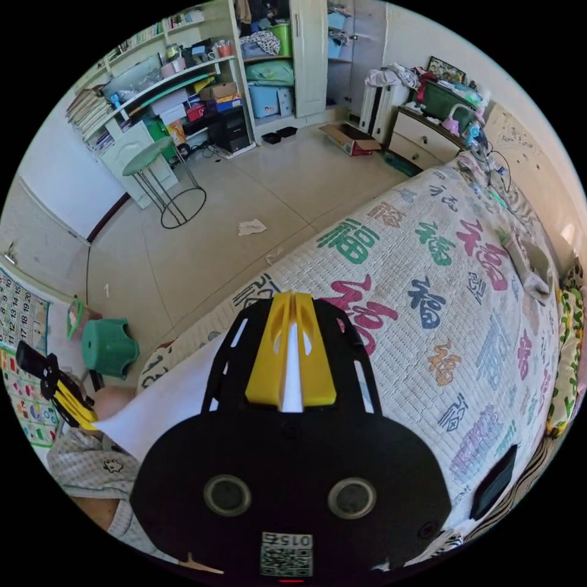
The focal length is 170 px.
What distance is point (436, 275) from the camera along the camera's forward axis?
23.9 cm

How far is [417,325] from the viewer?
0.697 ft

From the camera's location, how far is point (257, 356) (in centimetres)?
7.4

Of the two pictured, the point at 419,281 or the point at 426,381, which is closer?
the point at 426,381

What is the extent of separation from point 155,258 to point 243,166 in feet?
3.03

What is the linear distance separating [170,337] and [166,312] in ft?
0.44

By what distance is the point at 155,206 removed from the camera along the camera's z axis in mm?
1002

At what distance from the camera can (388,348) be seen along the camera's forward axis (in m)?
0.21

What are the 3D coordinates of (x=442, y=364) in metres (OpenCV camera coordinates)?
(0.214, 0.094, 0.185)

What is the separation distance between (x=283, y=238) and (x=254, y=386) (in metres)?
0.84

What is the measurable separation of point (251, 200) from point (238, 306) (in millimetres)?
921

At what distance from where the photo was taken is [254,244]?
82.4 centimetres

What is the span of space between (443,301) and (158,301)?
43.33 inches

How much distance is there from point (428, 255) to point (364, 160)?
51.69 inches

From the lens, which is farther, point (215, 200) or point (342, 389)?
point (215, 200)

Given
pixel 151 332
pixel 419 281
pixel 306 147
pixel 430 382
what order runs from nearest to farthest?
1. pixel 430 382
2. pixel 419 281
3. pixel 151 332
4. pixel 306 147

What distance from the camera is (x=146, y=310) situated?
0.73 metres

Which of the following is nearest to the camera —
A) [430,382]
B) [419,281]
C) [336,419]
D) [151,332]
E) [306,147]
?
[336,419]

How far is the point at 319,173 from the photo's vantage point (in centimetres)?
99.3

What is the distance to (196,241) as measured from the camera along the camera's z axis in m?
0.85

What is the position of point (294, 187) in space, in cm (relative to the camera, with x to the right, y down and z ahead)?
(-0.6, -70.1, 95.2)

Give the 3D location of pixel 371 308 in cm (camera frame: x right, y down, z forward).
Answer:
(10.9, 1.3, 23.2)
